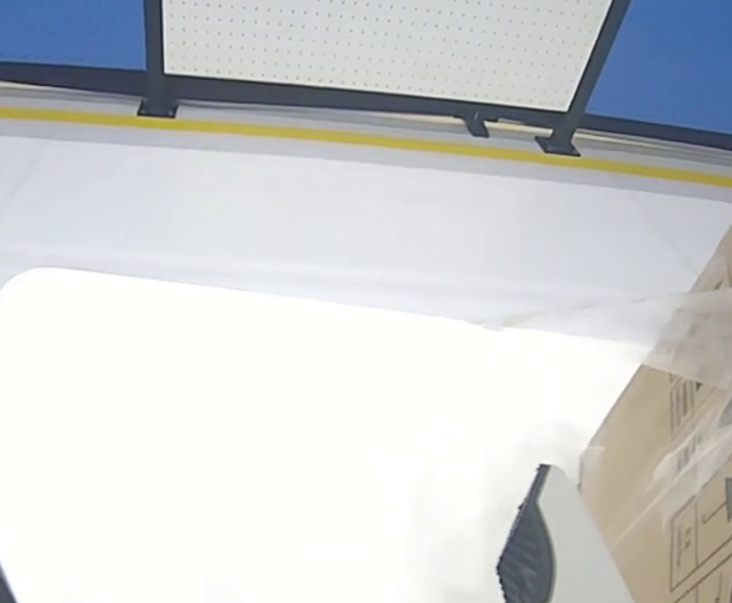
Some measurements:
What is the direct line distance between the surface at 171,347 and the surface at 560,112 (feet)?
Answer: 7.7 feet
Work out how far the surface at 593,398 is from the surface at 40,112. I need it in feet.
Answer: 7.2 feet
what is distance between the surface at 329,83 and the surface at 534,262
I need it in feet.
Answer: 3.3 feet
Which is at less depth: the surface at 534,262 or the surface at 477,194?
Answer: the surface at 534,262
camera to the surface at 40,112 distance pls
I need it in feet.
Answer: 6.8 feet
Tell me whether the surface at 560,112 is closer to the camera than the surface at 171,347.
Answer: no
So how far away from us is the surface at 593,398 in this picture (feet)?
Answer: 1.5 feet
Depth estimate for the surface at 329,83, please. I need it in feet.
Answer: 7.6 feet
